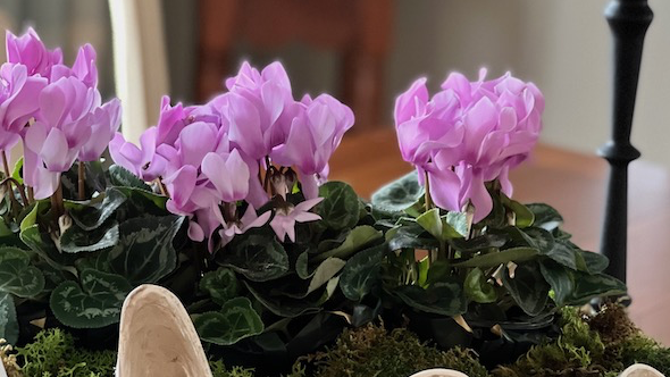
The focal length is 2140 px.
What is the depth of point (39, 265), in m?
1.272
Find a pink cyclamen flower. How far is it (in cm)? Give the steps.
Location: (468, 136)
Endpoints: (416, 167), (539, 93)
Apparent size = √((539 - 416)² + (167 - 93)²) = 144 px
True size ≈ 8.2 cm
Distance = focal length · true size / apparent size = 2140 · 8.2 / 144 = 121.9 cm
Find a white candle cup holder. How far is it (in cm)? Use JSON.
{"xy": [626, 39], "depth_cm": 146.0}
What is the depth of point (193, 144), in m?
1.210
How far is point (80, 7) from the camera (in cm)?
398.5
